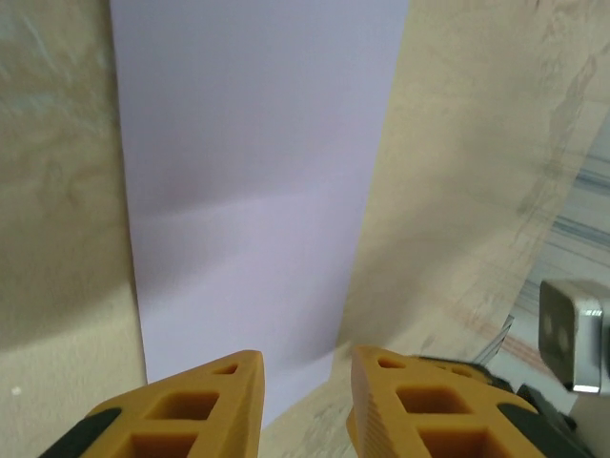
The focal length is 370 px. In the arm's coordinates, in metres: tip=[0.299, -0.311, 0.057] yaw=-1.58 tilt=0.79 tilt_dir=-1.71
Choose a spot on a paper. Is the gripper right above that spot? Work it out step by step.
Paper: pixel (253, 102)
Where the gripper would land: (214, 286)
Error right in the picture ≈ 0.019 m
Error up in the picture ≈ 0.055 m
Picture right, in the arm's axes = (cos(yaw), sin(yaw)) = (cos(-1.58), sin(-1.58)) = (-0.009, -1.000)
Picture up, in the arm's axes = (-sin(yaw), cos(yaw)) = (1.000, -0.009)
Move = error right × picture right + error up × picture up = 0.019 × (-0.009, -1.000) + 0.055 × (1.000, -0.009) = (0.055, -0.019) m
Goal = tip + move = (0.299, -0.311) + (0.055, -0.019) = (0.354, -0.330) m
Distance to move = √(0.055² + (-0.019)²) = 0.058 m
Lined up (within 0.02 m)? 0.058 ≥ 0.02, so no
